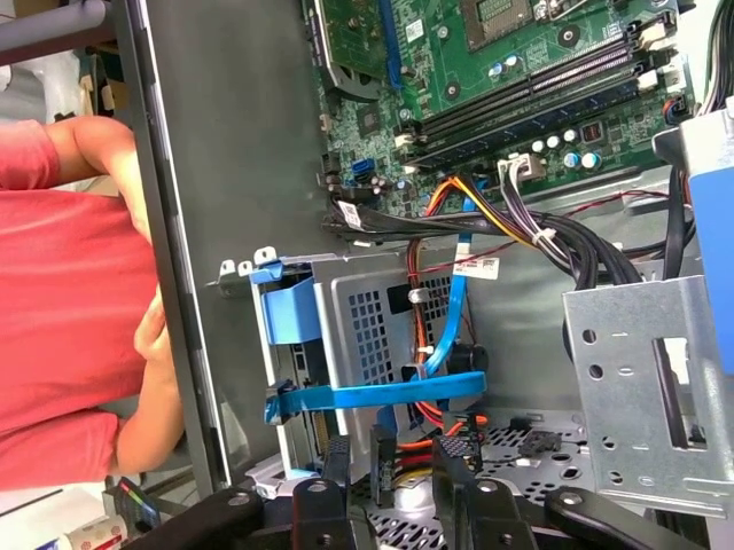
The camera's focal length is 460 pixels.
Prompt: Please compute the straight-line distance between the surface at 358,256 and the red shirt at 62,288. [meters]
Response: 0.582 m

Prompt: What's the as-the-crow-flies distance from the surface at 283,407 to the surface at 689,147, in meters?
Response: 0.146 m

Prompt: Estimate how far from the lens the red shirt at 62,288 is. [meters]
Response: 0.642 m

